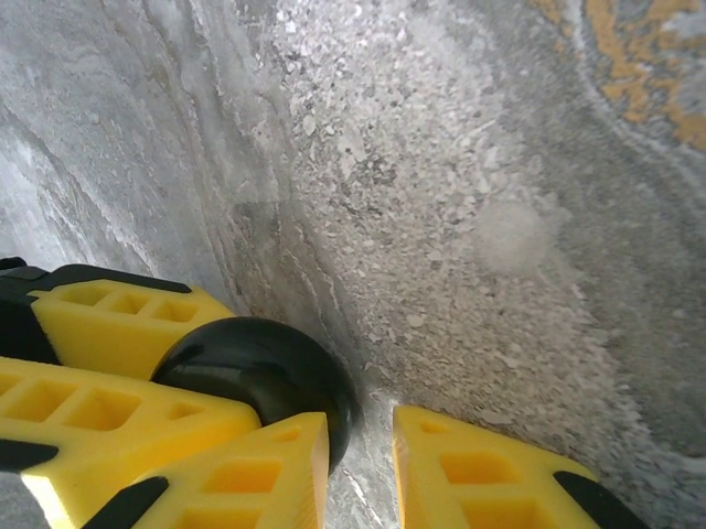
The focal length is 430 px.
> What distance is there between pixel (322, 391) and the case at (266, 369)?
Looks like 1.3 cm.
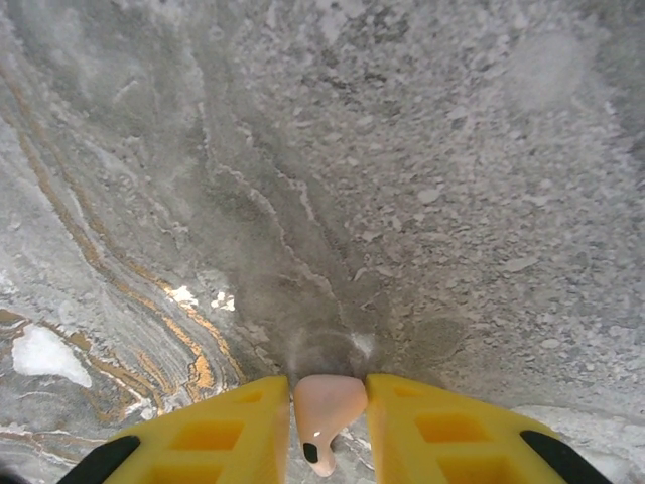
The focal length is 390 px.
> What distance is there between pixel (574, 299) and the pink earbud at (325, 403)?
Looks like 5.5 cm.
